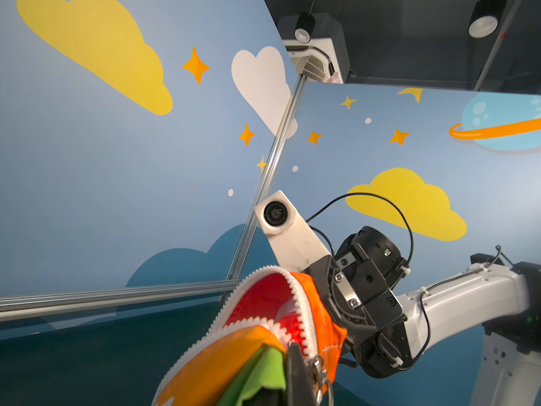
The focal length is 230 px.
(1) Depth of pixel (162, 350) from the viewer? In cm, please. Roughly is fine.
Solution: 53 centimetres
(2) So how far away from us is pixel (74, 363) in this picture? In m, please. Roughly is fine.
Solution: 0.41 metres
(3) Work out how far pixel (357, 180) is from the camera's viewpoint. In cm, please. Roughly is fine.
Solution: 77 centimetres
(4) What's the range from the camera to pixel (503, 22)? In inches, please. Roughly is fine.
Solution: 53 inches
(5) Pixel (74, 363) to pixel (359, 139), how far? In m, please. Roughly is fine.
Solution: 0.91 metres
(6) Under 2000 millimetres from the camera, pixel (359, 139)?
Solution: yes
